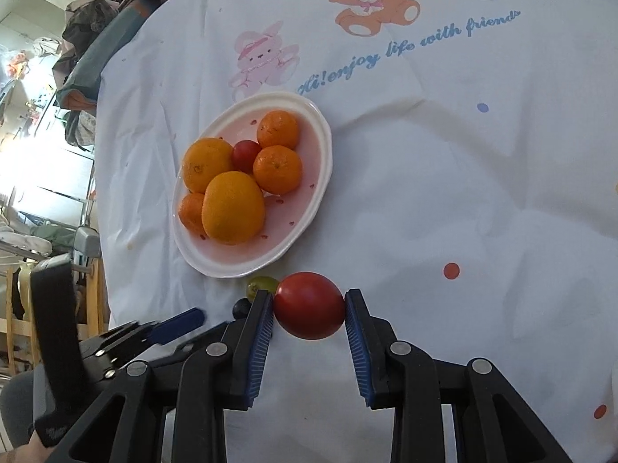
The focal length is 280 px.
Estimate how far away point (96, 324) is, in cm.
107.6
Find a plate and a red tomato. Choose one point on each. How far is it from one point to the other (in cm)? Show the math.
Plate: at (291, 212), depth ≈ 24.1 cm
Red tomato: at (308, 305), depth ≈ 11.2 cm
Offset in the image plane ≈ 4.9 cm
Depth offset = 24.1 - 11.2 = 12.9 cm
Straight-line distance = sqrt(offset in the image plane^2 + depth offset^2) = sqrt(4.9^2 + 12.9^2) = 13.8 cm
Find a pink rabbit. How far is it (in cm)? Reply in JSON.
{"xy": [269, 64], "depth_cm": 31.0}
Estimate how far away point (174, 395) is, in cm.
6.2
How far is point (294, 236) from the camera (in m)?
0.21
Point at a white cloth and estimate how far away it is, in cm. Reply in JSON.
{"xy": [491, 150], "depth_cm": 16.3}
